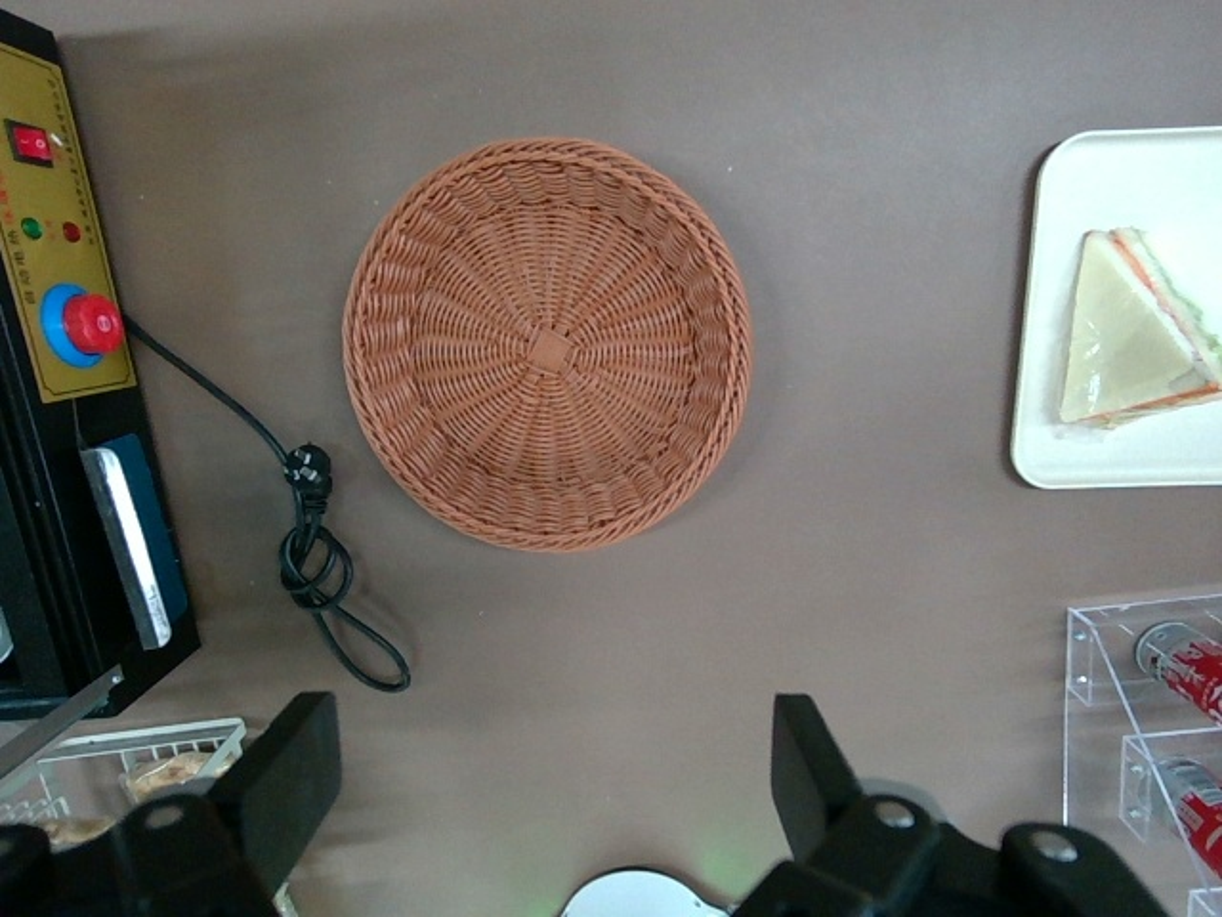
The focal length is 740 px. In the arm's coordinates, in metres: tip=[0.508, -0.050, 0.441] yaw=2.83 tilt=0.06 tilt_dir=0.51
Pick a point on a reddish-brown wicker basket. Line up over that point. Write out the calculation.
Reddish-brown wicker basket: at (548, 325)
Going straight down, the gripper lands at: (618, 422)
Offset right in the image ≈ -0.052 m
Offset up in the image ≈ 0.076 m
Image right, in the arm's axes = (cos(yaw), sin(yaw)) = (cos(2.83), sin(2.83)) = (-0.952, 0.307)
Image up, in the arm's axes = (-sin(yaw), cos(yaw)) = (-0.307, -0.952)
Move = offset right * image right + offset up * image up = -0.052 * (-0.952, 0.307) + 0.076 * (-0.307, -0.952) = (0.026, -0.088) m
Goal = tip + move = (0.508, -0.050) + (0.026, -0.088) = (0.534, -0.138) m
Length of the move = sqrt(0.026^2 + (-0.088)^2) = 0.092 m
Lined up to begin with (within 0.02 m)? 0.092 >= 0.02, so no
